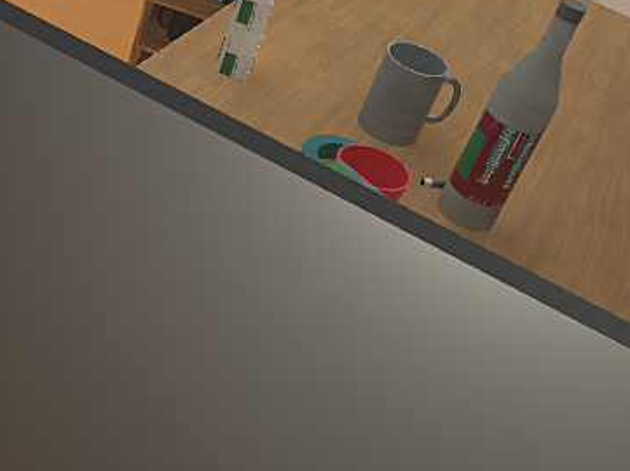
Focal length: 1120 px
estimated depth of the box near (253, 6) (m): 1.5
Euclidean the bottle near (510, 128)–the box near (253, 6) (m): 0.4
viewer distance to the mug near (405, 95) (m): 1.5
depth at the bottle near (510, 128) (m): 1.3
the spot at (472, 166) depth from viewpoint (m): 1.4
